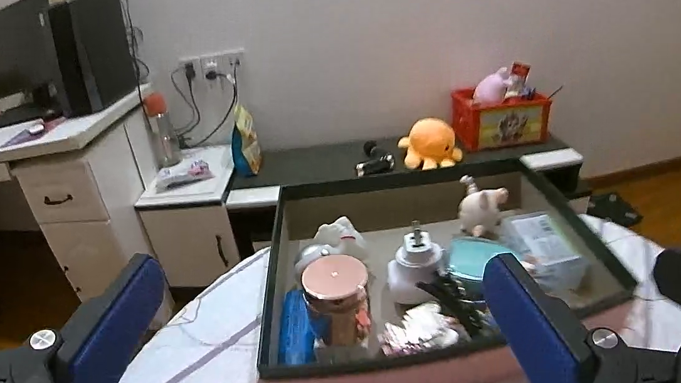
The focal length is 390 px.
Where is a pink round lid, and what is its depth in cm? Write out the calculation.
Location: (334, 276)
Endpoints: (301, 284), (366, 269)
Size in pixels = sqrt((366 - 301)^2 + (284 - 269)^2) = 67 px
Physical size ≈ 4.4 cm
Distance from the camera = focal length * physical size / size in pixels = 390 * 4.4 / 67 = 25.6 cm
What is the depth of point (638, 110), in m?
1.40
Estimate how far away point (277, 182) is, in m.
1.19
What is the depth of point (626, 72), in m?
1.33
